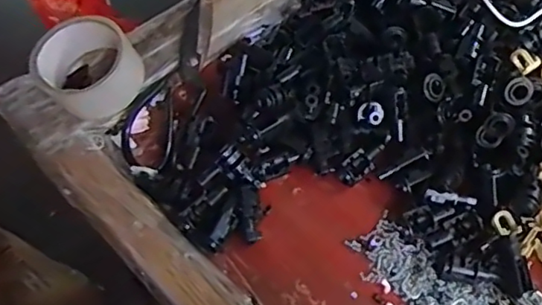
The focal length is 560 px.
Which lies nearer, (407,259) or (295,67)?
(407,259)

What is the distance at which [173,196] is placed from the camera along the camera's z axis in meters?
0.52

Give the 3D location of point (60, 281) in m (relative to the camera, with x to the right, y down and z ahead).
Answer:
(-0.414, 0.255, 1.171)

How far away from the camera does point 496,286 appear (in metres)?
0.49

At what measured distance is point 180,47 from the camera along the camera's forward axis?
591 mm

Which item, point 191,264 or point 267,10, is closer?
point 191,264

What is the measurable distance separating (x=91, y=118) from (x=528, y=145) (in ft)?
1.38

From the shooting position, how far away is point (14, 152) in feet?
4.99

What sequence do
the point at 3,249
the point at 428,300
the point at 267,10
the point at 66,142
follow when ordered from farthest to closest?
the point at 3,249 → the point at 267,10 → the point at 66,142 → the point at 428,300

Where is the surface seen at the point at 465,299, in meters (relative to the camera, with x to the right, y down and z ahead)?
(0.170, 0.128, 0.483)

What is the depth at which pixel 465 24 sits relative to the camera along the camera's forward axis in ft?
1.84

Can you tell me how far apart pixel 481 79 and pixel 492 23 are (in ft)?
0.28

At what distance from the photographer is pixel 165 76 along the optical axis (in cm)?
58.4

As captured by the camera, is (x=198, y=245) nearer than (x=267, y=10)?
Yes

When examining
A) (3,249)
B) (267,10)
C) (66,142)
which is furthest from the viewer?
(3,249)

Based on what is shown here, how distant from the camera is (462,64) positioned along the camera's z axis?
1.769 feet

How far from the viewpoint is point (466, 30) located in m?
0.56

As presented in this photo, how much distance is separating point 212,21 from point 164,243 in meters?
0.24

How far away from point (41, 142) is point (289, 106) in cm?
23.5

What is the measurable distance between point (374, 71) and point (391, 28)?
0.174 ft

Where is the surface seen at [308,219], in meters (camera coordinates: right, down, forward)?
(0.036, 0.063, 0.533)

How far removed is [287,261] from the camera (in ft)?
1.67
